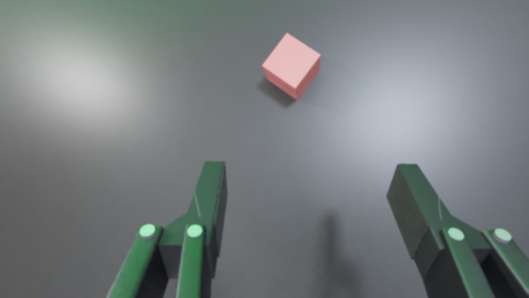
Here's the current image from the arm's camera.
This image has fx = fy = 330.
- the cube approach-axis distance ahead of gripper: 105 mm
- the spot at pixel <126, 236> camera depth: 253 mm
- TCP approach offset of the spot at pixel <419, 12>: 150 mm
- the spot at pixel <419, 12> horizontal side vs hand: Right
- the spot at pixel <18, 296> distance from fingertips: 266 mm
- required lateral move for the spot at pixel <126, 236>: Left
